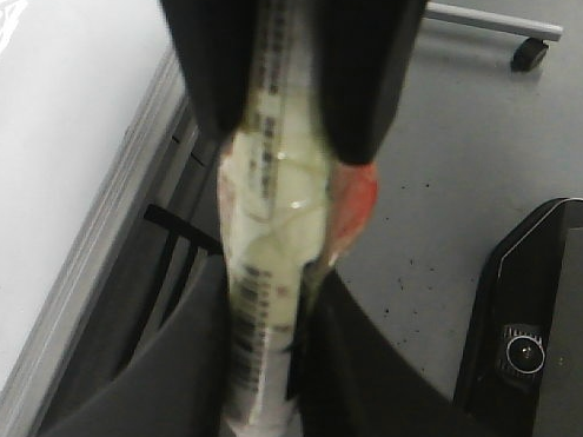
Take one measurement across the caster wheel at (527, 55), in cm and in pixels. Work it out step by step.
Real size ≈ 6.6 cm
Edges: (518, 70), (539, 40)
Apparent size = √((539 − 518)² + (70 − 40)²) = 37 px
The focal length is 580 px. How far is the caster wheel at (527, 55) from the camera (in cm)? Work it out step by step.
Distance = focal length × real size / apparent size = 580 × 6.6 / 37 = 103.5 cm
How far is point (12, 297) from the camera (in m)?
0.26
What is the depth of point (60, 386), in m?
0.29
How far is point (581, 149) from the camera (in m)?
1.05
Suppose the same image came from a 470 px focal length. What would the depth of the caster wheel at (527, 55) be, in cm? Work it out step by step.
Distance = focal length × real size / apparent size = 470 × 6.6 / 37 = 83.8 cm
